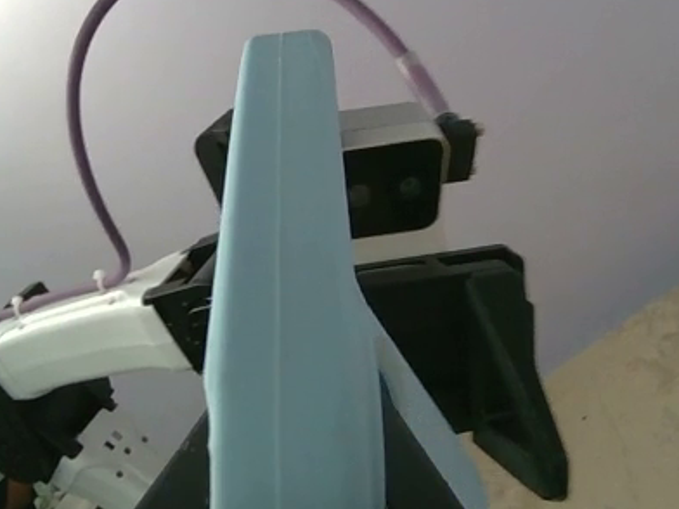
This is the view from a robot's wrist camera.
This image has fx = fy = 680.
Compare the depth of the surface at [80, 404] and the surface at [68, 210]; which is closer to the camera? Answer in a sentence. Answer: The surface at [80, 404] is in front.
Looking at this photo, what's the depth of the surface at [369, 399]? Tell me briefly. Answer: Close to 6.6 cm.
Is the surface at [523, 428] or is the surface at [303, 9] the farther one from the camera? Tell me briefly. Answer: Farther: the surface at [303, 9]
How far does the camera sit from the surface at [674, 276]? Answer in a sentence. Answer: I'd say 79.1 cm.
